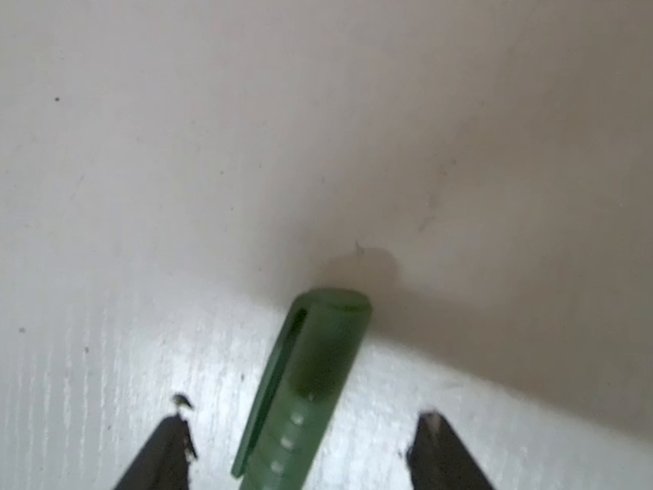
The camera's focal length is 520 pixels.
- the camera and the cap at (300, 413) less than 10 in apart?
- Yes.
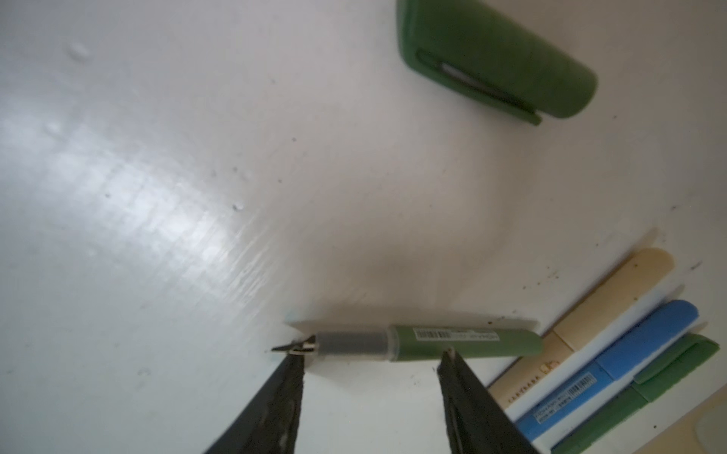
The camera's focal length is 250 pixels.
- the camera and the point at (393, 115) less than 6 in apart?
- Yes.
